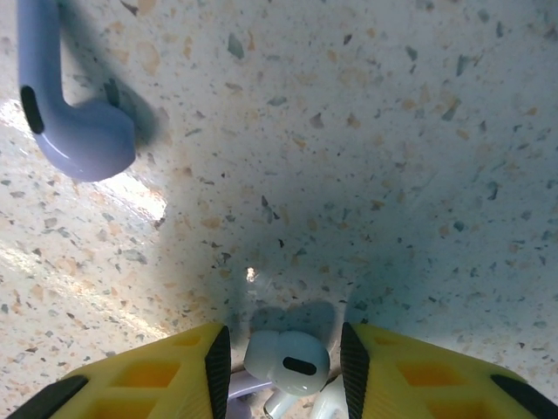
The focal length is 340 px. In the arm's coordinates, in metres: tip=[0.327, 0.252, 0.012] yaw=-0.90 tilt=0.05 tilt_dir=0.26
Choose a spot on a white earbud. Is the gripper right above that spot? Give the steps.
White earbud: at (330, 401)
Where the gripper would land: (285, 339)
Error right in the image: about 0.012 m
Error up in the image: about -0.021 m
Image right, in the arm's axes = (cos(yaw), sin(yaw)) = (cos(-0.90), sin(-0.90)) = (0.622, -0.783)
Image up, in the arm's axes = (-sin(yaw), cos(yaw)) = (0.783, 0.622)
Move = error right * image right + error up * image up = 0.012 * (0.622, -0.783) + (-0.021) * (0.783, 0.622) = (-0.009, -0.022) m
Target = tip + move = (0.327, 0.252) + (-0.009, -0.022) = (0.318, 0.230) m
Distance to move = sqrt((-0.009)^2 + (-0.022)^2) = 0.024 m
Lined up (within 0.02 m)? 0.024 >= 0.02, so no
